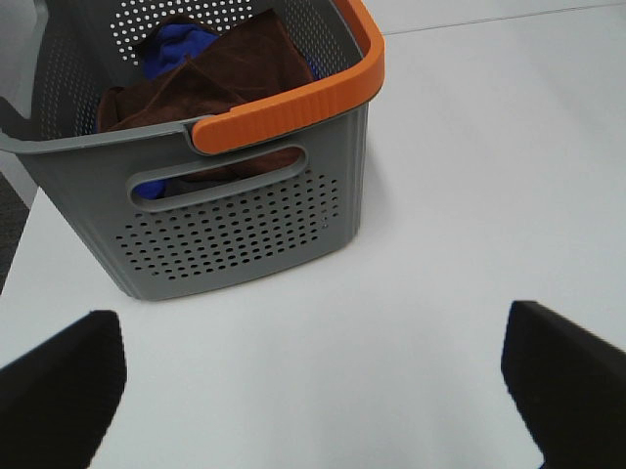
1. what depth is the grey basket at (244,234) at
37.7 cm
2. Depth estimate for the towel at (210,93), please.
50.6 cm
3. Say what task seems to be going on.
Handling laundry
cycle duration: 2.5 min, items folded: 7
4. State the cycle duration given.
The cycle duration is 2.5 min.
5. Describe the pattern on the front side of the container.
It has rows of small holes below a wide handle slot.
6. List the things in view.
Grey basket with orange handle, brown cloth, blue cloth, white table, black gripper fingers
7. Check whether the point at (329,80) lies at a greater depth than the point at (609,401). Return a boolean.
true
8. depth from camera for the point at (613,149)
51.9 cm
